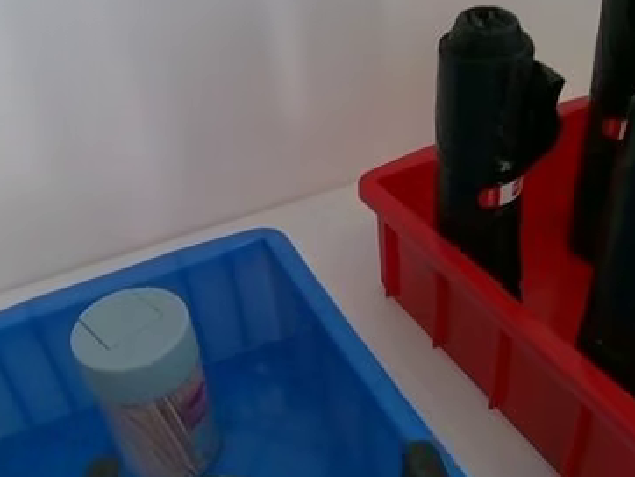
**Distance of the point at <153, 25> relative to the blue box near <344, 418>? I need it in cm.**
23.7

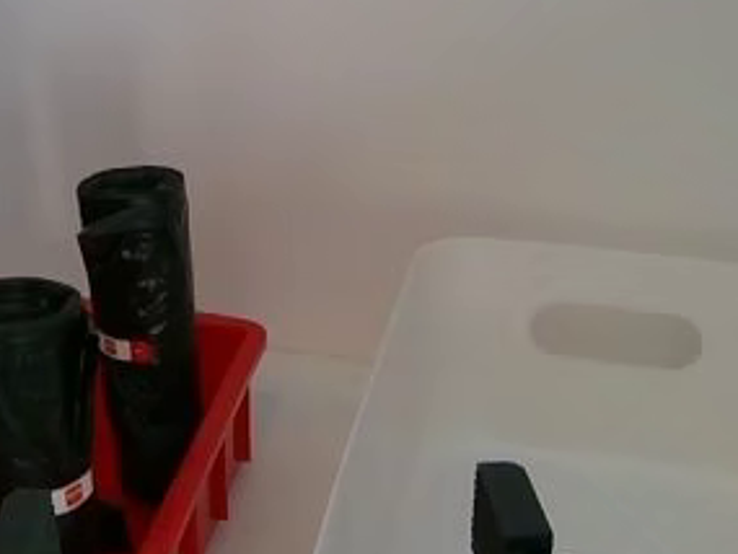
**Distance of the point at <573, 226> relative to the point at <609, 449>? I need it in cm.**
11.7

